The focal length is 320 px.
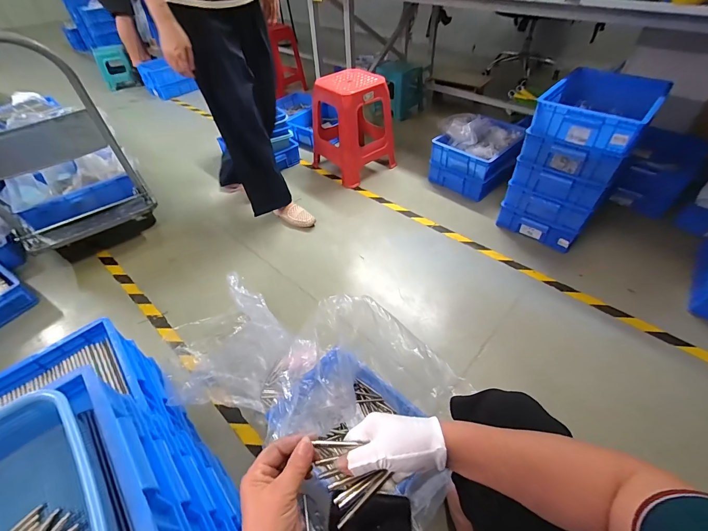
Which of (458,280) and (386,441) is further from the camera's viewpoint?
(458,280)

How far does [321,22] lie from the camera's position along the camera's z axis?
1.789 m

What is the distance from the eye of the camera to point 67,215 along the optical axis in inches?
48.71

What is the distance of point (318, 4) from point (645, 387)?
2183 mm

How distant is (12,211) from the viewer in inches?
45.04

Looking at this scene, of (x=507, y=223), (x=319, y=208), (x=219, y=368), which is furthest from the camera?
(x=319, y=208)

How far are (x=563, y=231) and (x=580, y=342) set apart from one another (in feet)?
1.288

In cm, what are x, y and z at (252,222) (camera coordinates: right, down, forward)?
(-45.8, -19.6, 145.9)

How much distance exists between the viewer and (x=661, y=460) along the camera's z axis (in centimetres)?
103.1

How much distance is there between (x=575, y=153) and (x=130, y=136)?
2451 mm

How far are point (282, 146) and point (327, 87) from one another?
1.250 ft

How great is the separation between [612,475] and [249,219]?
142.6 centimetres

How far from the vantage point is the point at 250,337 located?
0.942 meters

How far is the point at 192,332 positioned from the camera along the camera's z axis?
1.025 metres

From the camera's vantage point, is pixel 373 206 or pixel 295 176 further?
pixel 295 176

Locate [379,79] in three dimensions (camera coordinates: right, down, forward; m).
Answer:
(0.111, -0.817, 1.428)

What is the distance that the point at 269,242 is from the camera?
137.4cm

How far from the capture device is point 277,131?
1.653 metres

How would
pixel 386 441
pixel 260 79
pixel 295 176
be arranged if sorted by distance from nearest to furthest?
pixel 386 441 < pixel 260 79 < pixel 295 176

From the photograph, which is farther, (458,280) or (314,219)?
(314,219)

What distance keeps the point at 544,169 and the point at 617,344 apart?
614 millimetres

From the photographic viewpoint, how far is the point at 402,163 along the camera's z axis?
2.158 m

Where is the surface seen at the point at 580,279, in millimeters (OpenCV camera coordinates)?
(842, 53, 1206)
